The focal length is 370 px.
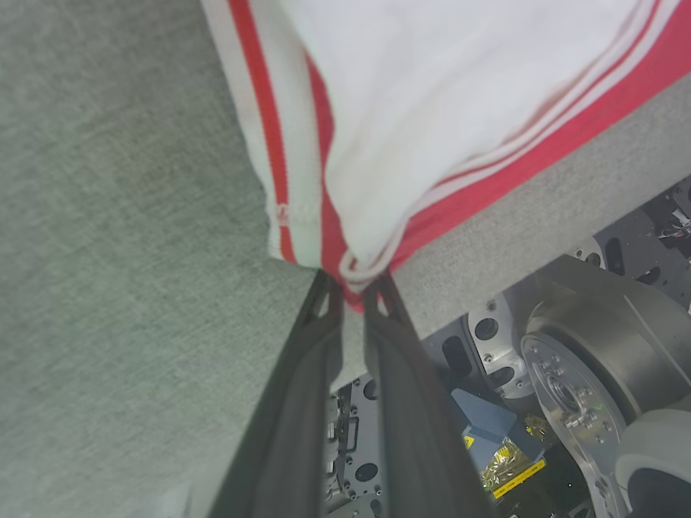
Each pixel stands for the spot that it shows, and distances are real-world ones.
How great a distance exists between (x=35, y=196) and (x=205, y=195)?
0.034 metres

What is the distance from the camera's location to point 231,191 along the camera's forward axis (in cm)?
9.1

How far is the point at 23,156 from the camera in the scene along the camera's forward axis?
77 mm

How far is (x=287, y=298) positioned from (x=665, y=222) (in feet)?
1.776

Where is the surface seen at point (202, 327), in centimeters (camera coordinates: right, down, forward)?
(-4.0, 1.9, 10.7)

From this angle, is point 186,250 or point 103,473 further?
point 103,473

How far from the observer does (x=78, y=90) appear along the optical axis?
0.242ft

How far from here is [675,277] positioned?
493mm

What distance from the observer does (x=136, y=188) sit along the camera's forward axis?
8.5 cm

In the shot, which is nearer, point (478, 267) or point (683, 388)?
point (478, 267)

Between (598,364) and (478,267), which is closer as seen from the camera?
(478,267)

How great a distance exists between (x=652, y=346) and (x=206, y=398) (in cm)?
33.4

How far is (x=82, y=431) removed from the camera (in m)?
0.114

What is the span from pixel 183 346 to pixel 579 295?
353mm

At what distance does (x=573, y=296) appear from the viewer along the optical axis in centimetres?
34.1

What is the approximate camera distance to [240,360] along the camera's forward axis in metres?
0.119

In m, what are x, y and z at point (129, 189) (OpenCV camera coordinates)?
(-0.048, -0.016, 0.085)

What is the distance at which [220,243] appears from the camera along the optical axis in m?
0.096

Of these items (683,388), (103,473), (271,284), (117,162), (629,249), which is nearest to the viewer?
(117,162)

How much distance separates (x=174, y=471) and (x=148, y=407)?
3.7cm

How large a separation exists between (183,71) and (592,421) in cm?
40.4

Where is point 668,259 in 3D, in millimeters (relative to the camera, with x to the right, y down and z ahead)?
(446, 1, 473)

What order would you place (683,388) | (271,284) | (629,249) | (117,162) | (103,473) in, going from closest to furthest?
(117,162)
(271,284)
(103,473)
(683,388)
(629,249)
